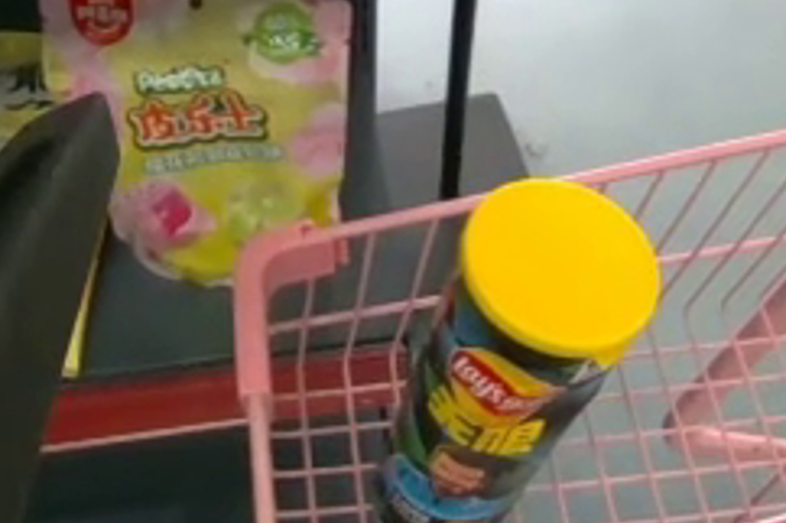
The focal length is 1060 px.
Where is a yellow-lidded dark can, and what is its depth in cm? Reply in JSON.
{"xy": [547, 310], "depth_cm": 33.9}
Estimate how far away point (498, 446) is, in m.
0.408
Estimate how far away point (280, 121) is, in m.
0.598
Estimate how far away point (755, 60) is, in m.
1.559
